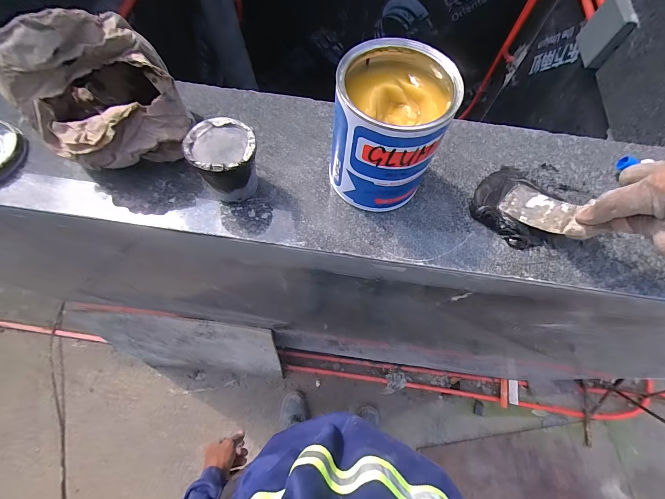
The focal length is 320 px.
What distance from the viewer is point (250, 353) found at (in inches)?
43.28

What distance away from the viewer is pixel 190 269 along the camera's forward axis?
1.449 metres

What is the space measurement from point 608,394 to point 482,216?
1536mm

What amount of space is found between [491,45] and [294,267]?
132.6 cm

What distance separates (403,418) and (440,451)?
6.90 inches

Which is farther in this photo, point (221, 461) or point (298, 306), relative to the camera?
point (298, 306)

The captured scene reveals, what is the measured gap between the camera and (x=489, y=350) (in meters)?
1.421

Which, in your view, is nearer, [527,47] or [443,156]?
[443,156]

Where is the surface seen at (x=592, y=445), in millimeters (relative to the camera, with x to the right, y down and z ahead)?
(1066, 801, 1302)

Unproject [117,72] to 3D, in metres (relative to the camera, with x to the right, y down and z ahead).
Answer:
(-0.226, -0.187, 0.334)

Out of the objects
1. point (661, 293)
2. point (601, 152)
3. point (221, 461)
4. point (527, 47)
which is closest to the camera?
point (661, 293)

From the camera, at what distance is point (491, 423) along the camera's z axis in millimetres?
1316

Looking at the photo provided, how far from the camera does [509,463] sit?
126.4 cm

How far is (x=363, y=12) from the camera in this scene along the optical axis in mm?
1381

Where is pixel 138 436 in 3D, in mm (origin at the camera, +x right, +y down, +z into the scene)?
(-771, 743, 1262)

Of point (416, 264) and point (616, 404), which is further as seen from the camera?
point (616, 404)

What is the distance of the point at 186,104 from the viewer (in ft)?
1.317

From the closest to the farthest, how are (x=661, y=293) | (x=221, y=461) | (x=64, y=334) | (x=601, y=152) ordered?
1. (x=661, y=293)
2. (x=601, y=152)
3. (x=221, y=461)
4. (x=64, y=334)

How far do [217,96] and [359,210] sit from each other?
0.799 feet

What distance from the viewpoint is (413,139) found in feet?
0.802

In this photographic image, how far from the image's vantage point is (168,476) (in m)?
1.246

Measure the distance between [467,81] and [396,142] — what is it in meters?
1.634

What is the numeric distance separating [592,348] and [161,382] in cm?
188.6
